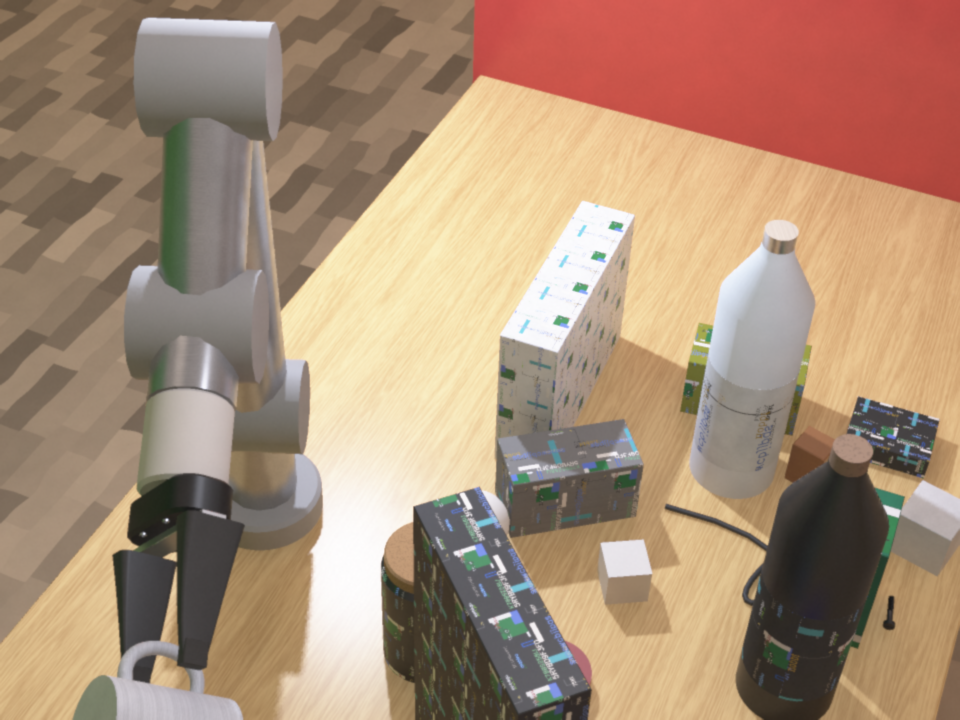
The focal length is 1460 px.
The camera depth at the box at [565, 325] is 141cm.
Comparing how far the mug at [151, 698] and pixel [707, 425] are from the camera, the farther is pixel [707, 425].
The estimated distance from pixel [785, 395] to pixel [783, 370] is 4cm.
The direct distance between the mug at [151, 698] and pixel [812, 242] works out to 110cm.
